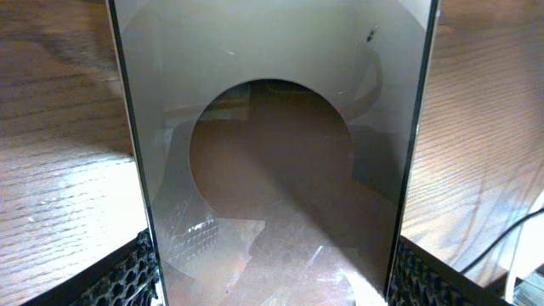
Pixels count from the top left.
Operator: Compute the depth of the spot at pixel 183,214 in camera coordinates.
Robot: From the viewpoint of this photo, the spot at pixel 183,214 is 84 millimeters away.
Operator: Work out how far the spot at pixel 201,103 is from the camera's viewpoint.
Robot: Along the camera's viewing axis, the spot at pixel 201,103 is 72 millimeters out.
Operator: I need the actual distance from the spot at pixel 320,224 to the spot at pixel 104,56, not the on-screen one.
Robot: The spot at pixel 320,224 and the spot at pixel 104,56 are 95 millimeters apart.
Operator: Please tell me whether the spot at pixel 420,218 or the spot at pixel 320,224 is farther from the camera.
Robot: Out of the spot at pixel 420,218 and the spot at pixel 320,224, the one further from the camera is the spot at pixel 420,218.
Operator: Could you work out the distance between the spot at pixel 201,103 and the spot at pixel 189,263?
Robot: A straight line from the spot at pixel 201,103 to the spot at pixel 189,263 would be 52 millimeters long.
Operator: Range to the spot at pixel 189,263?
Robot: The range from the camera to the spot at pixel 189,263 is 89 millimeters.
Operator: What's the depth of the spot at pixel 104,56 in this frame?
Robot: The spot at pixel 104,56 sits 98 millimeters from the camera.
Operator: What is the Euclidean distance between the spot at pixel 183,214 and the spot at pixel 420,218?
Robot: Straight-line distance, the spot at pixel 183,214 to the spot at pixel 420,218: 232 millimeters.
